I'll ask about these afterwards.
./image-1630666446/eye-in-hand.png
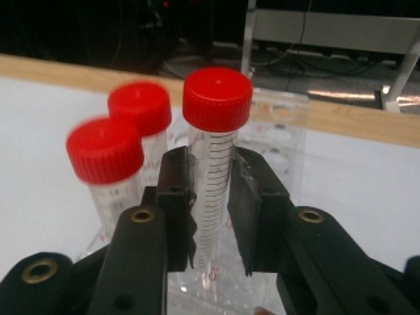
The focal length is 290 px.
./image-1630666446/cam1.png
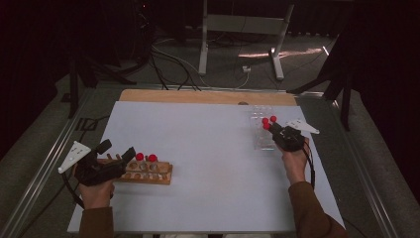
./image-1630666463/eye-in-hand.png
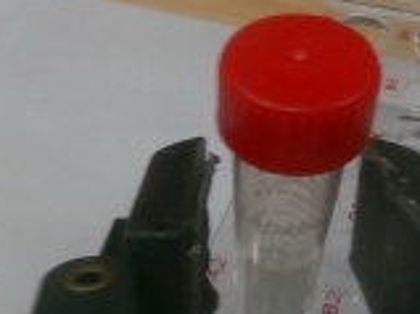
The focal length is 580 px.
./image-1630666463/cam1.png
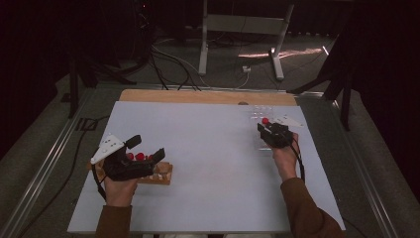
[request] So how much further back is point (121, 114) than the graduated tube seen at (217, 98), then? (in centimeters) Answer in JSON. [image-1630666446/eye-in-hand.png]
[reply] {"answer_cm": 2.1}
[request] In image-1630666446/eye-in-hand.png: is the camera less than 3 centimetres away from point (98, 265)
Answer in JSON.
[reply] {"answer": false}
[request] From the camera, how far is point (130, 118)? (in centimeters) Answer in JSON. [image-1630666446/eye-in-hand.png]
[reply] {"answer_cm": 8.6}
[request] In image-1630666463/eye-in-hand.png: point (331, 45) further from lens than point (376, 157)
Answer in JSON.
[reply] {"answer": false}
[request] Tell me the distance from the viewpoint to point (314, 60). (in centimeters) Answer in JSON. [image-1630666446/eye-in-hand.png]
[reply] {"answer_cm": 188.5}
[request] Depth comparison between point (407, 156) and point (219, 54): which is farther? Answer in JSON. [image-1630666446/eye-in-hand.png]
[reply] {"answer": "point (219, 54)"}
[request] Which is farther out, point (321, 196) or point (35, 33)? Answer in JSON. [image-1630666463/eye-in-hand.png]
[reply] {"answer": "point (35, 33)"}
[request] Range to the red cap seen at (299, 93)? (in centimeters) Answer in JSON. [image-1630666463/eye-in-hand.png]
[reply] {"answer_cm": 6.3}
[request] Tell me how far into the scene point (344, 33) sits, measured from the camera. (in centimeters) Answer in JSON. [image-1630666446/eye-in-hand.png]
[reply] {"answer_cm": 142.4}
